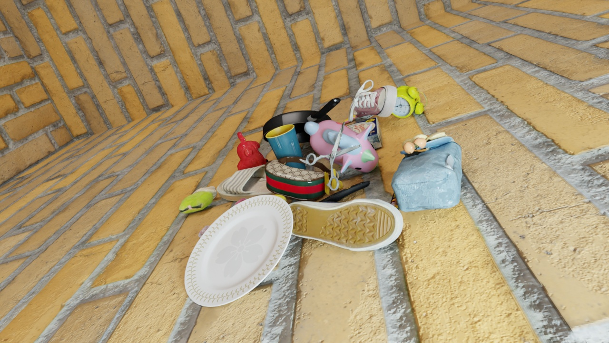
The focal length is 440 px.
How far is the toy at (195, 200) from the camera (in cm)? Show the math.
Opposite edges: (180, 212), (215, 188)
Physical size parallel to the image plane ≈ 11.4 cm
Size in pixels = sqrt((215 - 180)^2 + (212 - 188)^2) = 42 px
Depth = focal length * physical size / size in pixels = 440 * 11.4 / 42 = 119.4 cm
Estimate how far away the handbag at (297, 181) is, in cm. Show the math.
Opposite edges: (265, 171), (327, 186)
Physical size parallel to the image plane ≈ 14.7 cm
Size in pixels = sqrt((327 - 265)^2 + (186 - 171)^2) = 64 px
Depth = focal length * physical size / size in pixels = 440 * 14.7 / 64 = 101.1 cm
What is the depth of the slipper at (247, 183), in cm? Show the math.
Opposite edges: (216, 189), (265, 179)
Physical size parallel to the image plane ≈ 12.9 cm
Size in pixels = sqrt((265 - 216)^2 + (189 - 179)^2) = 50 px
Depth = focal length * physical size / size in pixels = 440 * 12.9 / 50 = 113.5 cm
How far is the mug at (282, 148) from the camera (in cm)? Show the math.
Opposite edges: (288, 124), (301, 168)
Physical size parallel to the image plane ≈ 12.0 cm
Size in pixels = sqrt((301 - 288)^2 + (168 - 124)^2) = 46 px
Depth = focal length * physical size / size in pixels = 440 * 12.0 / 46 = 114.8 cm
